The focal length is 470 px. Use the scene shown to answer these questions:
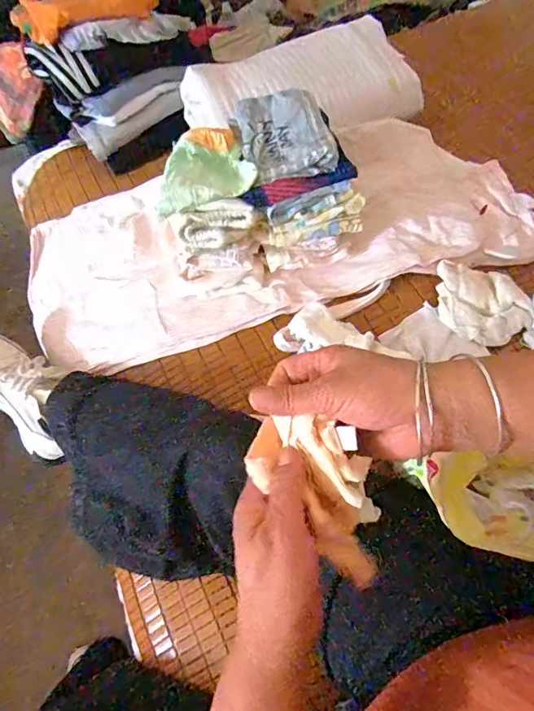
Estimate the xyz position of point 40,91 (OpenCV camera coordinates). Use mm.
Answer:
(-514, -599, 1072)

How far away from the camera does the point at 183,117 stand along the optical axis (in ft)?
3.132

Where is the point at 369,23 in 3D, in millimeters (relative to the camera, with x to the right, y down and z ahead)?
(206, -671, 954)

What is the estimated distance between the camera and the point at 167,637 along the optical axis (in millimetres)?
591

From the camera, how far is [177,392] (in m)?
0.690

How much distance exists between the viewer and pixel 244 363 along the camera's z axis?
712 millimetres

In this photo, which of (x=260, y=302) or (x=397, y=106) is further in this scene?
(x=397, y=106)

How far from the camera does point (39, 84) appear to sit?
1.063 meters

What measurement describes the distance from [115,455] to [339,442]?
409mm

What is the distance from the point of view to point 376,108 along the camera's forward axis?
901 millimetres

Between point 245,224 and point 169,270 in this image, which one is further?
point 169,270

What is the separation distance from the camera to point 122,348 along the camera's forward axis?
2.530 ft

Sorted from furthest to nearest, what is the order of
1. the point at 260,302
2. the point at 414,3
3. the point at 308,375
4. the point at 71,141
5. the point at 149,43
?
the point at 414,3 → the point at 71,141 → the point at 149,43 → the point at 260,302 → the point at 308,375

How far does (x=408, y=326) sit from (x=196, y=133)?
0.423m

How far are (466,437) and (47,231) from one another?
2.986 feet

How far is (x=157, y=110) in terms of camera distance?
94.7 centimetres

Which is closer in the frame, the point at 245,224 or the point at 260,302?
the point at 245,224

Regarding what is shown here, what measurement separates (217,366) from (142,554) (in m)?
0.275

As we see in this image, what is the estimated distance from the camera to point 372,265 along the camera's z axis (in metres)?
0.748

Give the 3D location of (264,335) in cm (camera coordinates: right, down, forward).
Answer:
(-0.3, -3.1, 73.2)

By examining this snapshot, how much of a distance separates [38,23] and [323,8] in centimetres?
96.0

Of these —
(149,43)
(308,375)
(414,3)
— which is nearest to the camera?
(308,375)

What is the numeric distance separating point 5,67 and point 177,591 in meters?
1.151
